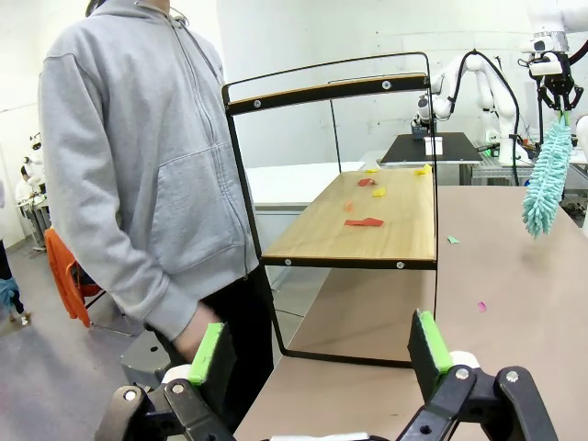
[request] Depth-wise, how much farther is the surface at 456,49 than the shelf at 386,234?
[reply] The additional distance from the camera to the surface at 456,49, beyond the shelf at 386,234, is 247.8 cm.
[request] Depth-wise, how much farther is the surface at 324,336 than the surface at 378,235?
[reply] The additional distance from the camera to the surface at 324,336, beyond the surface at 378,235, is 8.4 cm.
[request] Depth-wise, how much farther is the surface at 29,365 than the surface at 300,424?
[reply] The additional distance from the camera to the surface at 29,365, beyond the surface at 300,424, is 121.5 cm.
